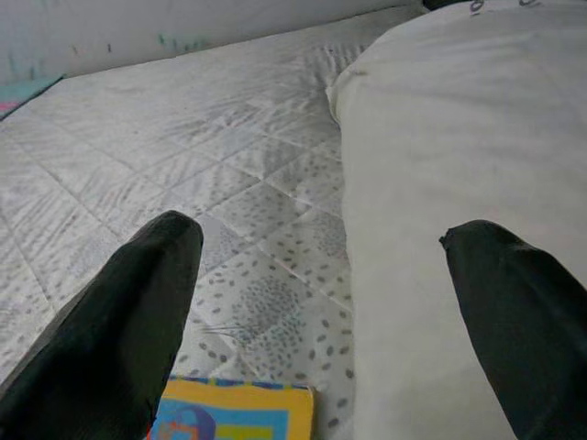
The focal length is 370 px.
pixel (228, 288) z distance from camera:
14.8 in
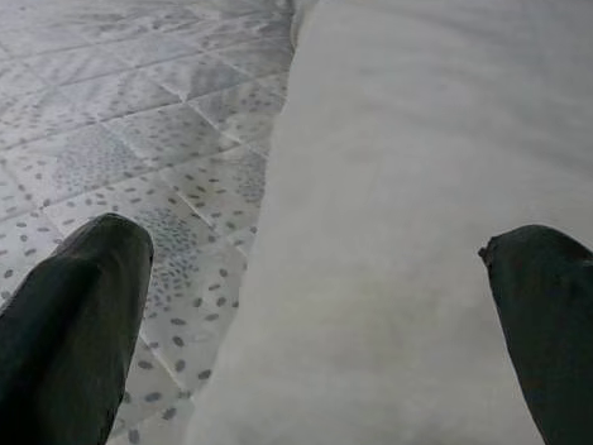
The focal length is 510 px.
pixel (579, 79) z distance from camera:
9.1 in
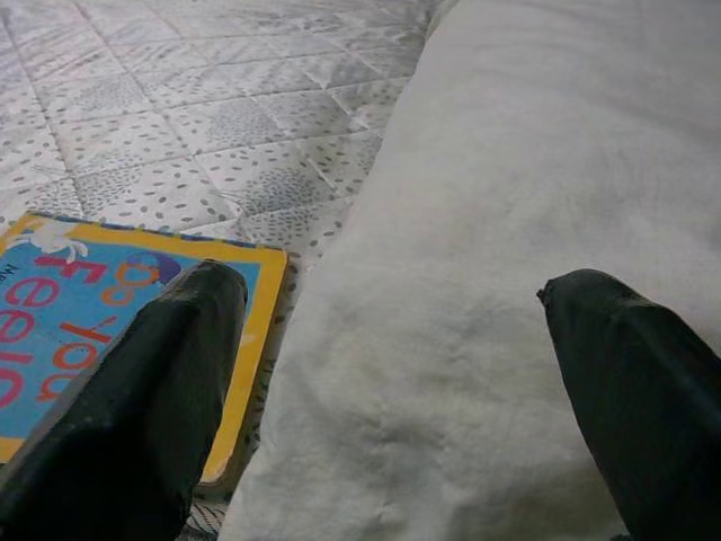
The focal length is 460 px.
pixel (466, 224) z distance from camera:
7.1 in
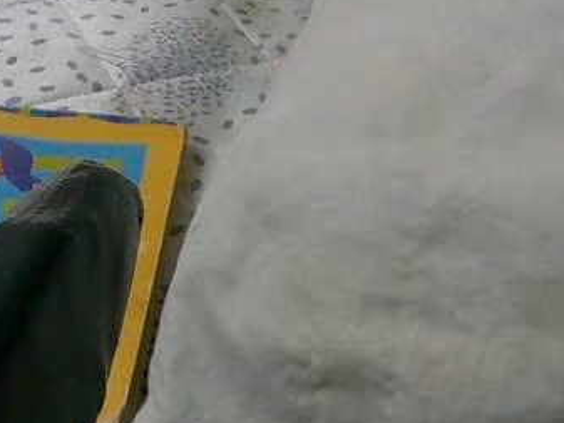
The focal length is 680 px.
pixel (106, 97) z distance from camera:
14.8 in
